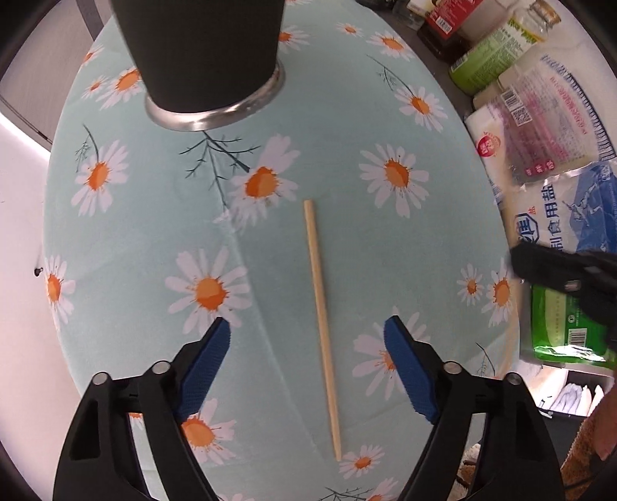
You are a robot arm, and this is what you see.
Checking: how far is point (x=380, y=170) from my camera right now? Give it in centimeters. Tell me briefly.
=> 16.3 cm, roughly.
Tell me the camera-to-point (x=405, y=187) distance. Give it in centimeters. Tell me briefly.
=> About 16.6 cm from the camera.
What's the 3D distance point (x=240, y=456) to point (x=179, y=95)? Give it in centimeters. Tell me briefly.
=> roughly 25.3 cm
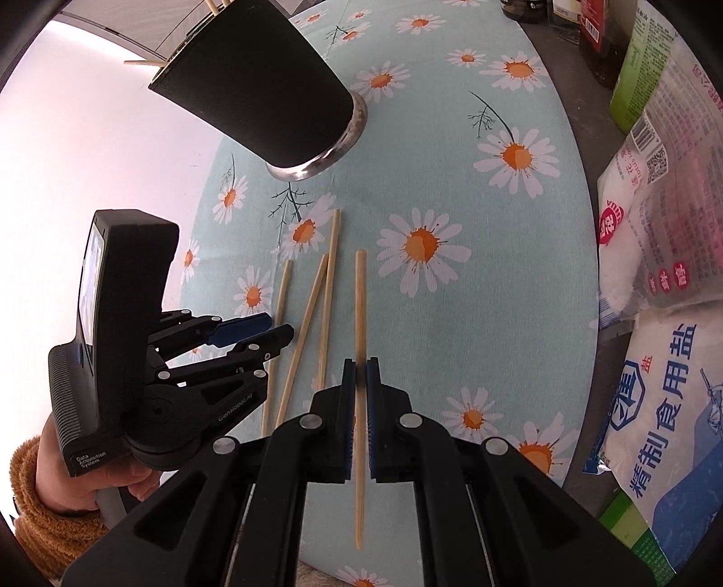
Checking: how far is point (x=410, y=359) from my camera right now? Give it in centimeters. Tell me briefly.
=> 17.3 cm, roughly.
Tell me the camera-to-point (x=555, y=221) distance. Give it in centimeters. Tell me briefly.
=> About 13.9 cm from the camera.
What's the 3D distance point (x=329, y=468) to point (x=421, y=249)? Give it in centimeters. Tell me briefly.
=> roughly 14.6 cm
